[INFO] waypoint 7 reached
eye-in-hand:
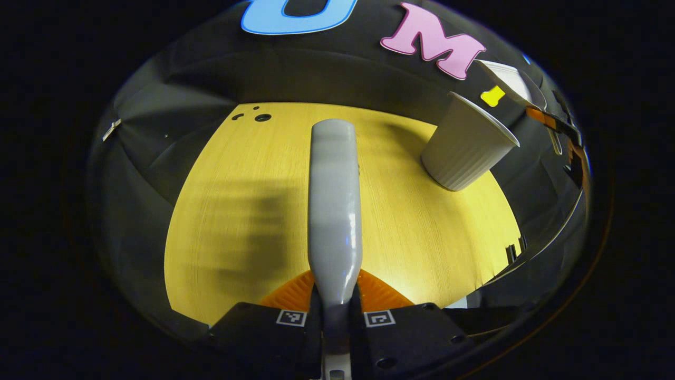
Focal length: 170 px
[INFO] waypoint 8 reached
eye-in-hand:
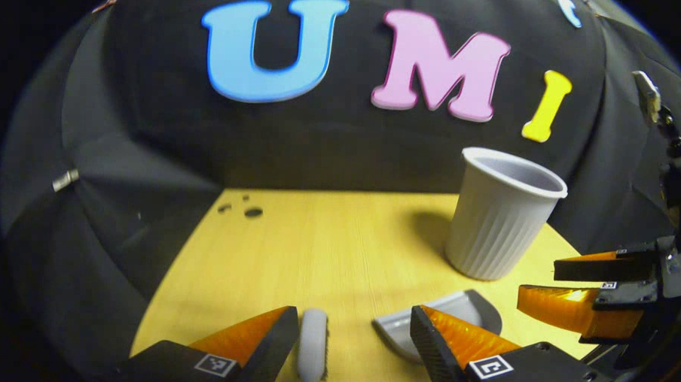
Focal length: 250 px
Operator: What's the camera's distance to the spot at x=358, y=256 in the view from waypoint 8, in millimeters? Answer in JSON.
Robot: {"estimate_mm": 507}
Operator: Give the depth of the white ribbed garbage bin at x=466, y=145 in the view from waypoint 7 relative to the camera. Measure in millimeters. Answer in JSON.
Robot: {"estimate_mm": 282}
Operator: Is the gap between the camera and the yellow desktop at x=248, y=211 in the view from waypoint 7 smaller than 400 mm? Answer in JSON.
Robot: {"estimate": true}
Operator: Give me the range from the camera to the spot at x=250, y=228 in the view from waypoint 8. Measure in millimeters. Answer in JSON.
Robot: {"estimate_mm": 577}
